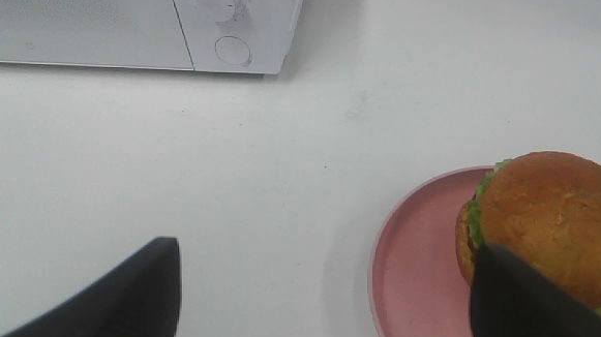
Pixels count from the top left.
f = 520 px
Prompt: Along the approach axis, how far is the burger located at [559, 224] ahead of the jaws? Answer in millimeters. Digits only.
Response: 158

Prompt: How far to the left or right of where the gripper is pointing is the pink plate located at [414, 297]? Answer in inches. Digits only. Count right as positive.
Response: 2.5

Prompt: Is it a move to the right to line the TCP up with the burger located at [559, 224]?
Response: yep

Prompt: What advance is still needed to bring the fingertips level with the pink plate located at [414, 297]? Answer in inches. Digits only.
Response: 8.2

